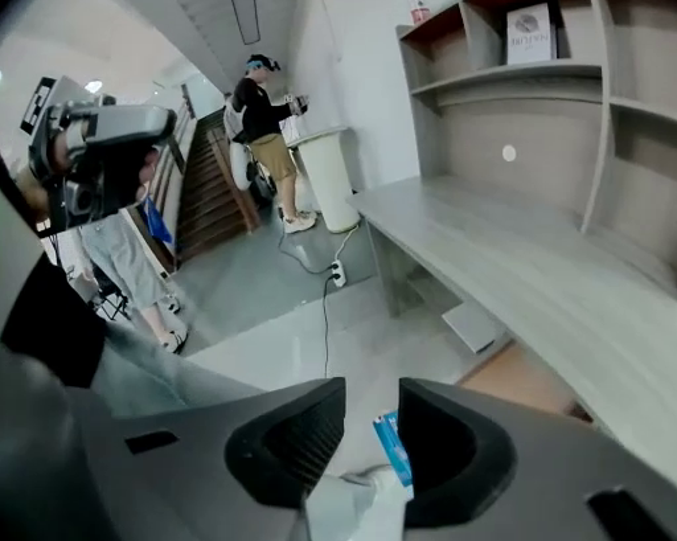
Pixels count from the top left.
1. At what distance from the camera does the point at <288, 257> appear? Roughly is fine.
157 centimeters
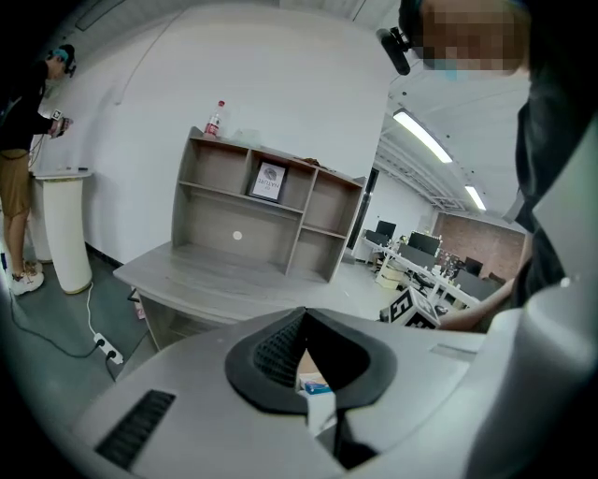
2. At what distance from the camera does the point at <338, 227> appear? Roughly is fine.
81 centimeters
